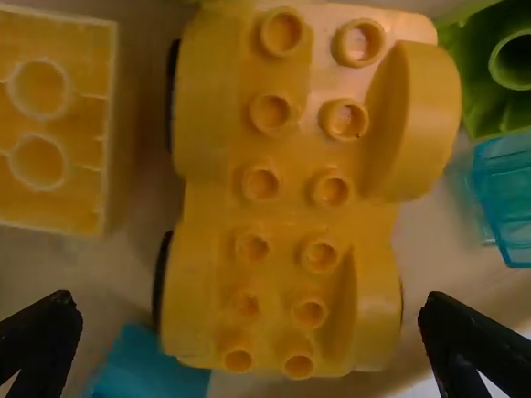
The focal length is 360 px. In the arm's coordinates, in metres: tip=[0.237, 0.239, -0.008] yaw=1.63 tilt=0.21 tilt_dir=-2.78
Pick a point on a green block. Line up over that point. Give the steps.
Green block: pixel (494, 95)
Going straight down, the gripper lands at: (248, 311)
Gap right in the picture ~ 0.062 m
Gap up in the picture ~ 0.055 m
Picture right, in the arm's axes = (cos(yaw), sin(yaw)) = (cos(1.63), sin(1.63)) = (-0.059, 0.998)
Picture up, in the arm's axes = (-sin(yaw), cos(yaw)) = (-0.998, -0.059)
Move = gap right * picture right + gap up * picture up = 0.062 * (-0.059, 0.998) + 0.055 * (-0.998, -0.059) = (-0.059, 0.059) m
Goal = tip + move = (0.237, 0.239) + (-0.059, 0.059) = (0.178, 0.298) m
Length of the move = sqrt((-0.059)**2 + 0.059**2) = 0.083 m
Lined up before moving (within 0.02 m)? 0.083 >= 0.02, so no
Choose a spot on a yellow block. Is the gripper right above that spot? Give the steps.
Yellow block: pixel (79, 113)
Going straight down, the gripper lands at: (248, 311)
Gap right in the picture ~ -0.037 m
Gap up in the picture ~ 0.052 m
Picture right, in the arm's axes = (cos(yaw), sin(yaw)) = (cos(1.63), sin(1.63)) = (-0.059, 0.998)
Picture up, in the arm's axes = (-sin(yaw), cos(yaw)) = (-0.998, -0.059)
Move = gap right * picture right + gap up * picture up = -0.037 * (-0.059, 0.998) + 0.052 * (-0.998, -0.059) = (-0.050, -0.040) m
Goal = tip + move = (0.237, 0.239) + (-0.050, -0.040) = (0.187, 0.199) m
Length of the move = sqrt((-0.050)**2 + (-0.040)**2) = 0.064 m
Lined up (within 0.02 m)? 0.064 >= 0.02, so no
